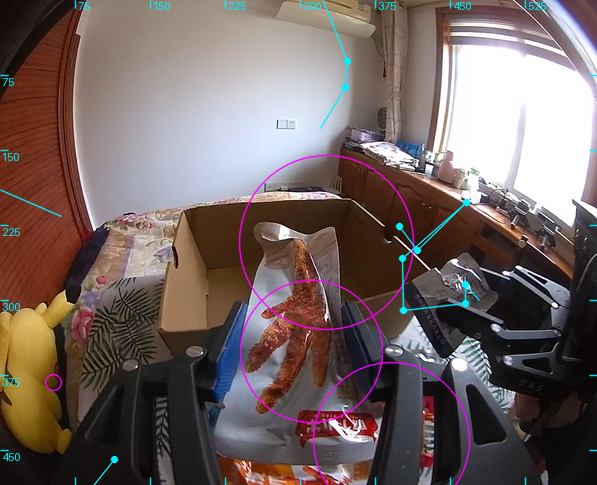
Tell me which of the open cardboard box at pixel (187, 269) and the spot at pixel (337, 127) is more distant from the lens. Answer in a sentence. Comparing the spot at pixel (337, 127) and the open cardboard box at pixel (187, 269), the more distant object is the spot at pixel (337, 127).
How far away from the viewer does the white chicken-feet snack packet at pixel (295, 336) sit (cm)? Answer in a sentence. The white chicken-feet snack packet at pixel (295, 336) sits 11 cm from the camera.
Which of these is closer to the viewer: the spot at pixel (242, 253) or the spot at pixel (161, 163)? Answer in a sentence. Of the spot at pixel (161, 163) and the spot at pixel (242, 253), the one nearer the lens is the spot at pixel (242, 253).
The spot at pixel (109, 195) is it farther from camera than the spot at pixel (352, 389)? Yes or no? Yes
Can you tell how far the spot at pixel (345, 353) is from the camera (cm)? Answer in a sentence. The spot at pixel (345, 353) appears at a camera distance of 10 cm.
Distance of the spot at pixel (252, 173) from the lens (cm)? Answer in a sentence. The camera is separated from the spot at pixel (252, 173) by 195 cm.
